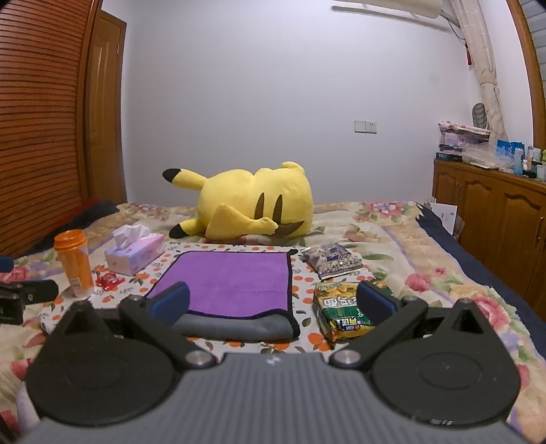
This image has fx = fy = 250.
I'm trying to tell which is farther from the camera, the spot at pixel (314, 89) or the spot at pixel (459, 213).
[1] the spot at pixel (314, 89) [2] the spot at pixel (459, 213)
[1] the spot at pixel (314, 89)

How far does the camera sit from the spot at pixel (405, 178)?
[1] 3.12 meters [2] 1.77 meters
[2] 1.77 meters

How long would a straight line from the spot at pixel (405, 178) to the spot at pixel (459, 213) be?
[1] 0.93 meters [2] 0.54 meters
[2] 0.54 meters

